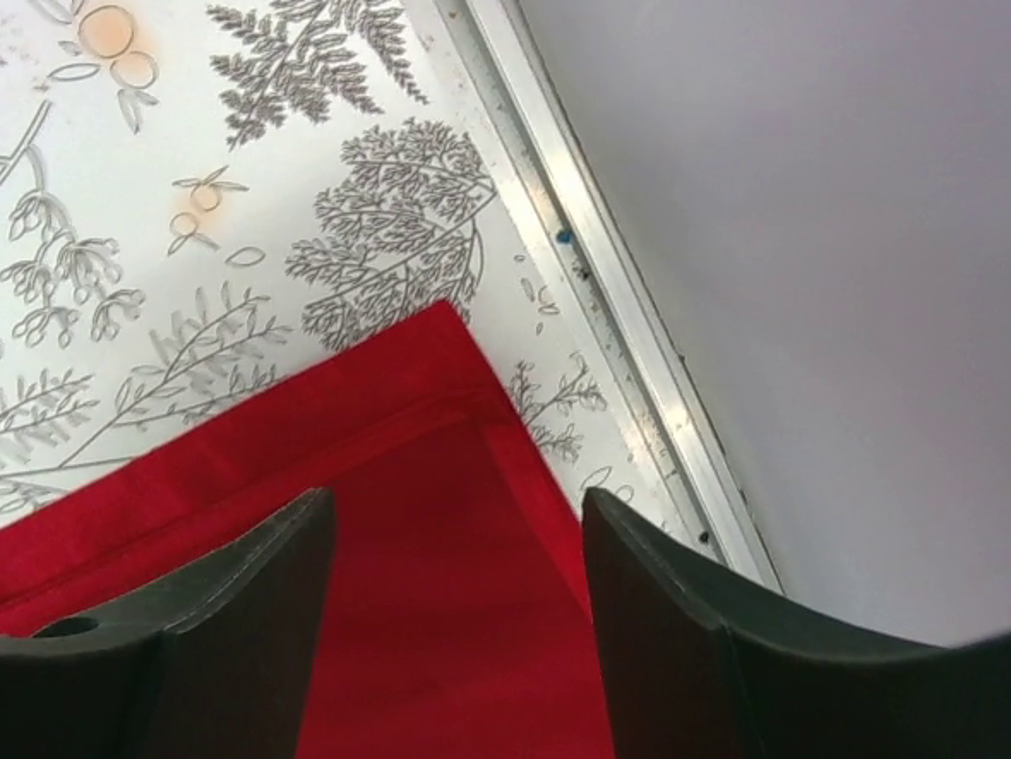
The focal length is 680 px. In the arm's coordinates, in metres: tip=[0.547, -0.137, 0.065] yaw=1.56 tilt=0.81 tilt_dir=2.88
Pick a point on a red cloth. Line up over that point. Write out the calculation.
Red cloth: at (456, 706)
Spot straight below the gripper: (419, 470)
Gap right in the image ≈ 0.012 m
Gap up in the image ≈ -0.075 m
Image right, in the arm's axes = (cos(yaw), sin(yaw)) = (cos(1.56), sin(1.56)) = (0.011, 1.000)
Image up, in the arm's axes = (-sin(yaw), cos(yaw)) = (-1.000, 0.011)
Move = gap right × image right + gap up × image up = 0.012 × (0.011, 1.000) + (-0.075) × (-1.000, 0.011) = (0.075, 0.011) m
Goal = tip + move = (0.547, -0.137) + (0.075, 0.011) = (0.622, -0.126) m
Length of the move = √(0.075² + 0.011²) = 0.076 m
Lined up already (within 0.02 m)? 0.076 ≥ 0.02, so no
